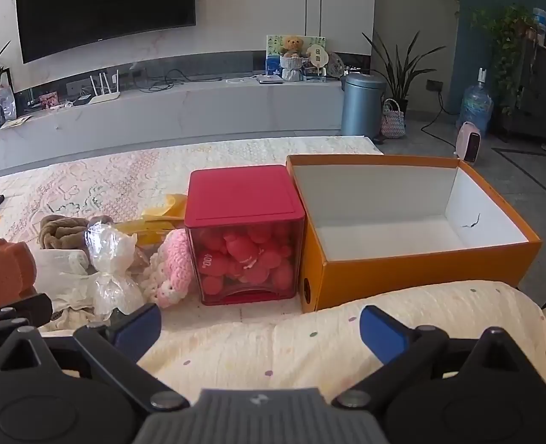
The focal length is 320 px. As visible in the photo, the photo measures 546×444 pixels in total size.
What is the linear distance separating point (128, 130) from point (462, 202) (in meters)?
1.814

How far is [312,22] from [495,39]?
1.601 m

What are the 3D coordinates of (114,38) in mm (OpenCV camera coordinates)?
(-986, -1170, 1586)

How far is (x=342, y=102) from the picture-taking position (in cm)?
187.1

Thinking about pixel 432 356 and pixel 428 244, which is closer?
pixel 432 356

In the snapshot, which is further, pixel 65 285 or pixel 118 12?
pixel 118 12

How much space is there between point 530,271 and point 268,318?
122.4 centimetres

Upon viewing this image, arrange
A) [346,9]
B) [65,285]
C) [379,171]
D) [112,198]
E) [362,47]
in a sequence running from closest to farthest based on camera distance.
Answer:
1. [65,285]
2. [379,171]
3. [112,198]
4. [346,9]
5. [362,47]

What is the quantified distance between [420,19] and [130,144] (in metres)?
2.198

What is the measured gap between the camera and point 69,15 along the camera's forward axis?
52.90 inches

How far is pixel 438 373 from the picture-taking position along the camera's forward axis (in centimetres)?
7.9

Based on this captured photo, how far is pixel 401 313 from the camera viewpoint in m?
0.181

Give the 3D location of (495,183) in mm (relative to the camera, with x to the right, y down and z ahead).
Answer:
(1309, -238, 1535)

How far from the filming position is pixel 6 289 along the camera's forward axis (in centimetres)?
26.6

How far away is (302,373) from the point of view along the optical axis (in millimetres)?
167

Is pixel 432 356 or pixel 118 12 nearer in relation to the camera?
pixel 432 356

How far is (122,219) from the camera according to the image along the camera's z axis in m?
0.497

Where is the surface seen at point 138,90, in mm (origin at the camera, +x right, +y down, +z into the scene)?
(-818, -812, 1718)

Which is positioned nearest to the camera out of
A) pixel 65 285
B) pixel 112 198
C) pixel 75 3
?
pixel 65 285

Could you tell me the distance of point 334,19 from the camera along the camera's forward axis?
1.773 meters

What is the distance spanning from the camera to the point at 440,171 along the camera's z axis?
45.7 cm

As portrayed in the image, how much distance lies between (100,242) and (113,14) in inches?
73.15

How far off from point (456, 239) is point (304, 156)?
0.283m
